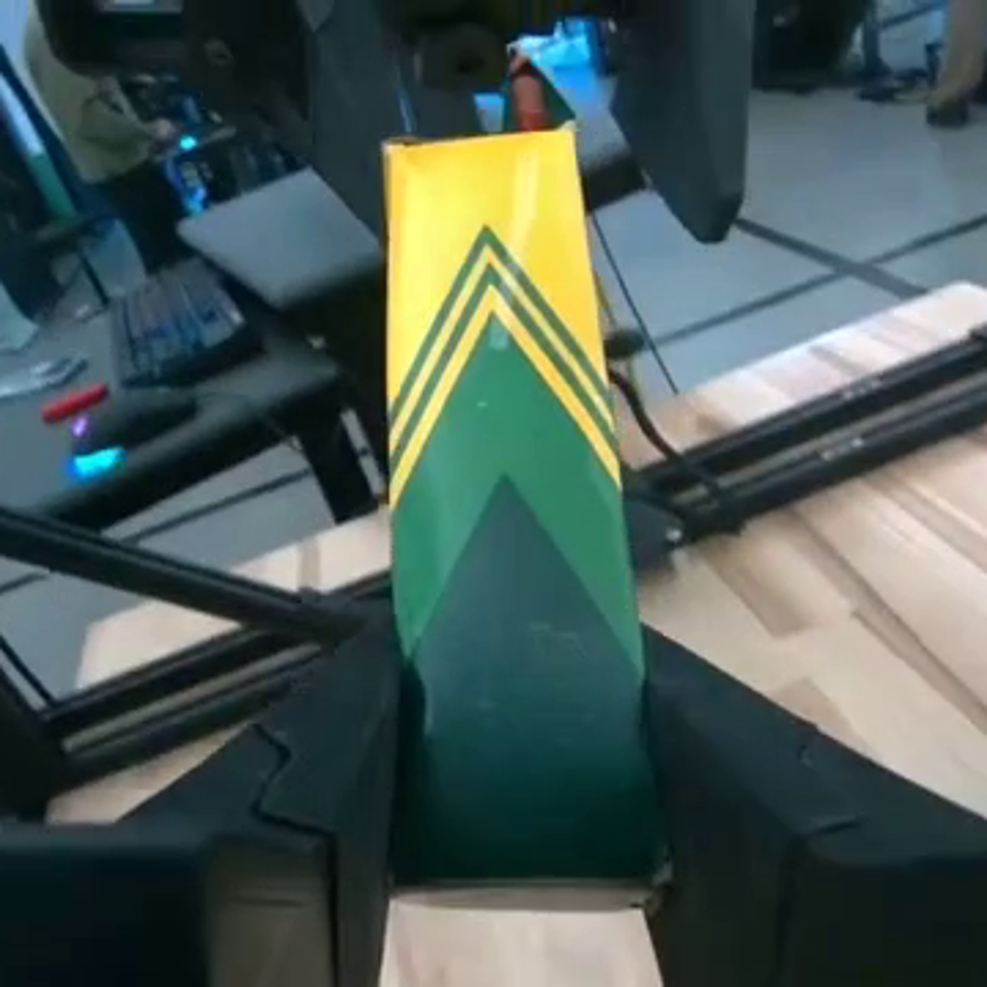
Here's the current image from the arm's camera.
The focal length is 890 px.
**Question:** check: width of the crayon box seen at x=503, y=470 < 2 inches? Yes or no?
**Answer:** yes

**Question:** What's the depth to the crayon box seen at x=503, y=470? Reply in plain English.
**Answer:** The crayon box seen at x=503, y=470 has a depth from the camera of 9.7 centimetres.

